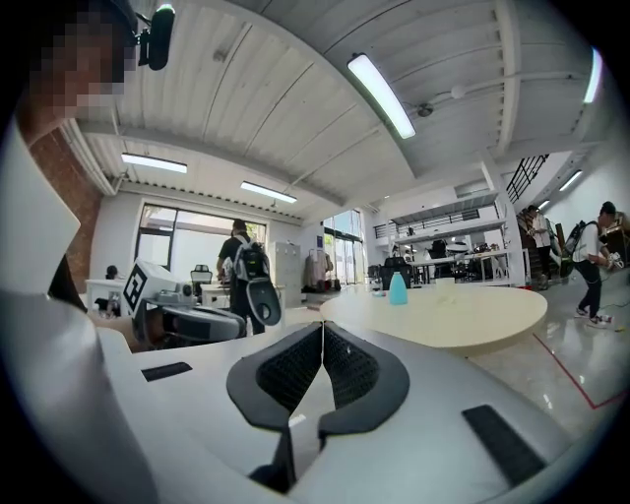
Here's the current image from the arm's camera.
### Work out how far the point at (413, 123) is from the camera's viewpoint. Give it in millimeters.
Around 1528 millimeters.

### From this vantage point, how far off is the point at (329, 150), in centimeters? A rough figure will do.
Close to 218 centimeters.

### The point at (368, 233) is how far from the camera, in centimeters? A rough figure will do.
The depth is 575 centimeters.

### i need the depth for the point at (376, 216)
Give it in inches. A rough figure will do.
I'd say 231 inches.

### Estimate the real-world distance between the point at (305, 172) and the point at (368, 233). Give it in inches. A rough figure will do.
Just about 154 inches.

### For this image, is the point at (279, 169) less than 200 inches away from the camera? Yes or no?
yes

